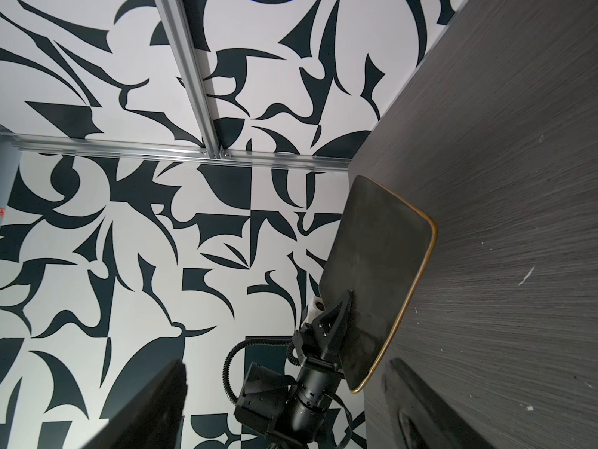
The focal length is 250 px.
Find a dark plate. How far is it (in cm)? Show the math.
Location: (385, 237)
Endpoints: (341, 361), (399, 197)
Apparent size = √((399 - 341)² + (361 - 197)²) = 174 px
True size ≈ 20.2 cm
Distance from the camera = focal length · true size / apparent size = 250 · 20.2 / 174 = 29.0 cm
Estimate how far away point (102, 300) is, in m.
0.633
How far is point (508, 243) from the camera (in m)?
0.265
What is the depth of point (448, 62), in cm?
35.9
